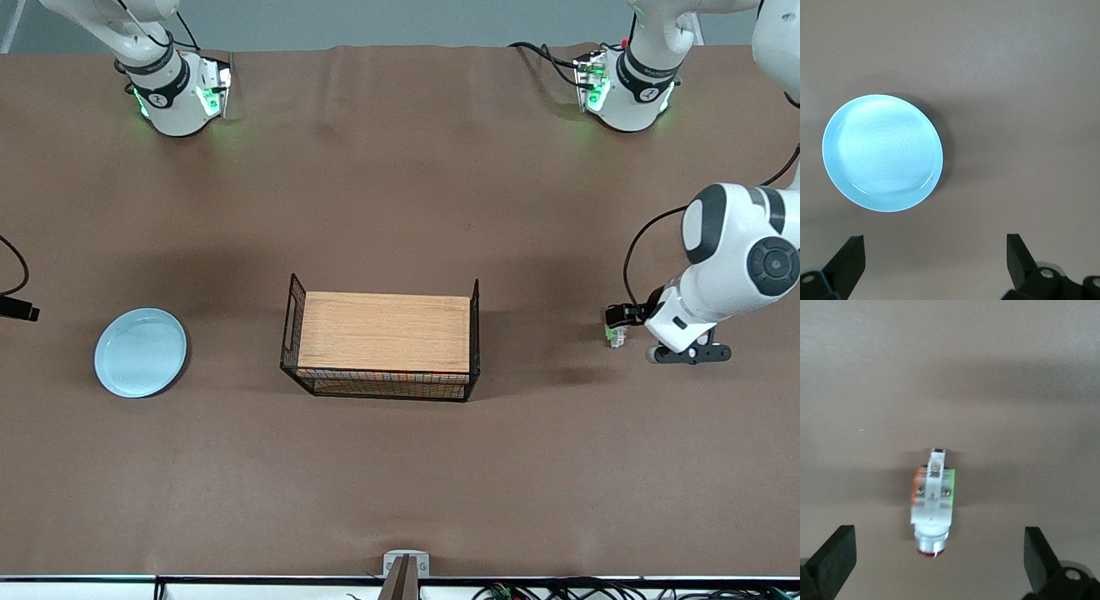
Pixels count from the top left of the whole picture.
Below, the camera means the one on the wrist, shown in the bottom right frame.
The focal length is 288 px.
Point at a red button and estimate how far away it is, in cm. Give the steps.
Pixel: (932, 501)
Edge pixels: (928, 555), (935, 449)
Size in pixels = √((935 - 928)² + (555 - 449)²) = 106 px
True size ≈ 8.5 cm
Depth = focal length × true size / size in pixels = 288 × 8.5 / 106 = 23.1 cm
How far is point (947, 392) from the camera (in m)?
0.227
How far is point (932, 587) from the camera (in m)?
0.275
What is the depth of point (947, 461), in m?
0.242
